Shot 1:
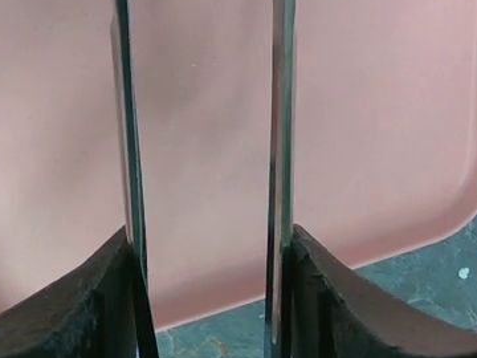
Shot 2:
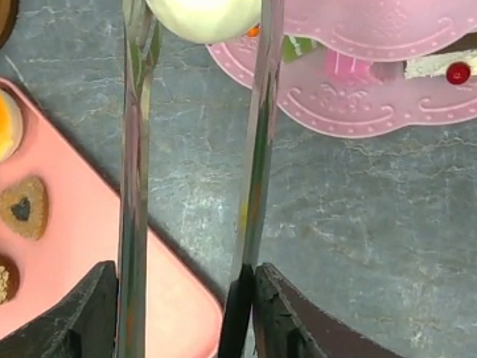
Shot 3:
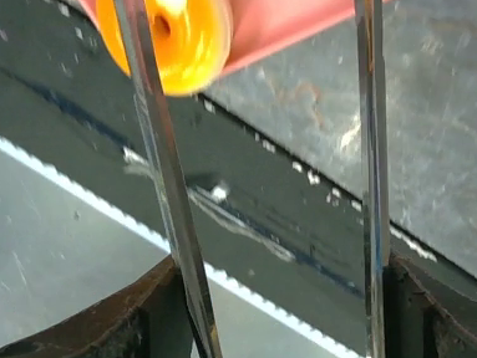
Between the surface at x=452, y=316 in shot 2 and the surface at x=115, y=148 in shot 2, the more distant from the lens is the surface at x=115, y=148 in shot 2.
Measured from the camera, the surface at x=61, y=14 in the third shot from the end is 6.2 inches away.
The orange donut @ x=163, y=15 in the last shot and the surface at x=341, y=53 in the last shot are 3.5 inches apart.
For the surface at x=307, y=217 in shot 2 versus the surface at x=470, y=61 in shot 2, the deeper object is the surface at x=307, y=217 in shot 2.
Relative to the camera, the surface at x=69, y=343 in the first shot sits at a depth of 2.8 inches.
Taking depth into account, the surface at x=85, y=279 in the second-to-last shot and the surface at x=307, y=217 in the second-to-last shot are 10.5 inches apart.
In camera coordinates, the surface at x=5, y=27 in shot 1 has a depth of 6.0 inches.
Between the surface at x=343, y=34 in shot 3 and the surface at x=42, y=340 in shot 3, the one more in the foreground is the surface at x=42, y=340 in shot 3.
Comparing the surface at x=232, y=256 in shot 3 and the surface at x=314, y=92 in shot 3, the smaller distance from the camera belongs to the surface at x=314, y=92 in shot 3.
